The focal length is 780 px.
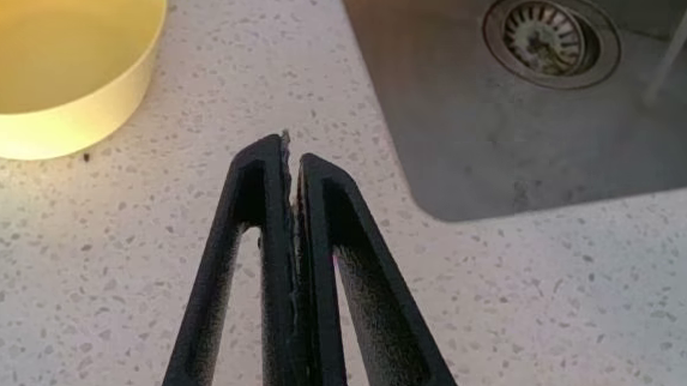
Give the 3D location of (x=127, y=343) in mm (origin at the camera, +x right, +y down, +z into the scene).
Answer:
(-80, 56, 280)

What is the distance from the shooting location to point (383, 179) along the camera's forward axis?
32.4 centimetres

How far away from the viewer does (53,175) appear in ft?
1.032

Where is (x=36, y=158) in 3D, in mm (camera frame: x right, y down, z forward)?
(-130, -15, 316)

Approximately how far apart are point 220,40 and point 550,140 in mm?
329

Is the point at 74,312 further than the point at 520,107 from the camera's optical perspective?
No

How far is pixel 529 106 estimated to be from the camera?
62.6 cm

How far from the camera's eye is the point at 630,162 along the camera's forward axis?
0.610 metres

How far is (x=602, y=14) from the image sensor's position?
2.279 ft

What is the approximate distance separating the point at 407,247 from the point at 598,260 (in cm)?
7.1

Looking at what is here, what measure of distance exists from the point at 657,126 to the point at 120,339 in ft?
1.585

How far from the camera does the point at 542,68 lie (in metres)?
0.651

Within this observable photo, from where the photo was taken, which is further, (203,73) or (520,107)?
(520,107)

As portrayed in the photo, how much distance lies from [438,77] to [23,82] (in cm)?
36.9

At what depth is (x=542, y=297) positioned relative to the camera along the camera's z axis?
304mm

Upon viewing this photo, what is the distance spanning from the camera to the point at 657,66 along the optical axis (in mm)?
667
